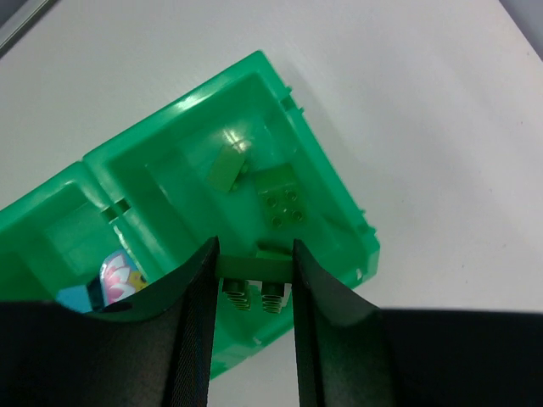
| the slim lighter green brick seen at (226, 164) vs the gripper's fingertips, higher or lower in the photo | Higher. |
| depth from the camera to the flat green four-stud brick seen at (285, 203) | 26 centimetres. |
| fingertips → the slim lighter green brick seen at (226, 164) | 12 centimetres. |
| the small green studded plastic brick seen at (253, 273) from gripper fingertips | 2 centimetres. |
